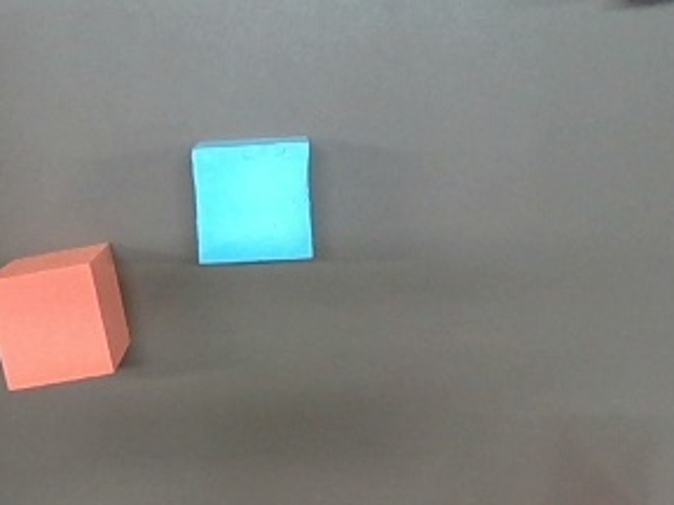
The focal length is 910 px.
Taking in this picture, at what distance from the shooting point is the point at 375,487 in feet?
1.834

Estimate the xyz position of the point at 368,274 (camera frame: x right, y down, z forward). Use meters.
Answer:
(0.017, 0.013, 0.533)

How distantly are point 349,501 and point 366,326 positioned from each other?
0.114 meters

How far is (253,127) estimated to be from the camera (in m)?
0.512

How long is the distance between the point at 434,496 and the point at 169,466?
165 mm

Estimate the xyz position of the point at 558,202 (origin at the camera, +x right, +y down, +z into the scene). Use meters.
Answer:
(0.124, -0.028, 0.533)

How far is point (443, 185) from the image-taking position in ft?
1.728

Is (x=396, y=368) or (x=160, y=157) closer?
(x=160, y=157)

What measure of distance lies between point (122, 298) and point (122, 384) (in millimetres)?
54

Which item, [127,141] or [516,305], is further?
[516,305]

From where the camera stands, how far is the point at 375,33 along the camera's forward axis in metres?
0.508

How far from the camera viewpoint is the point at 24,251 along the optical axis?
516 mm

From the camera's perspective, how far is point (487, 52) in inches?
20.26

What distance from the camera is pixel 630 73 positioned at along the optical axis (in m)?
0.522

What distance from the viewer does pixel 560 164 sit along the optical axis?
1.736 ft

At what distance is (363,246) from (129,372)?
0.159 m

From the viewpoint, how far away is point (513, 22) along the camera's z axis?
1.680ft

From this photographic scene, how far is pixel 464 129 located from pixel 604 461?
22.2 cm

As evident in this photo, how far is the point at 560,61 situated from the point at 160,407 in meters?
0.303

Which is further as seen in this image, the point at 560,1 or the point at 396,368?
the point at 396,368

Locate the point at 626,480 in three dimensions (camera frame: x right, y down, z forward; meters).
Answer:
(0.176, 0.141, 0.569)
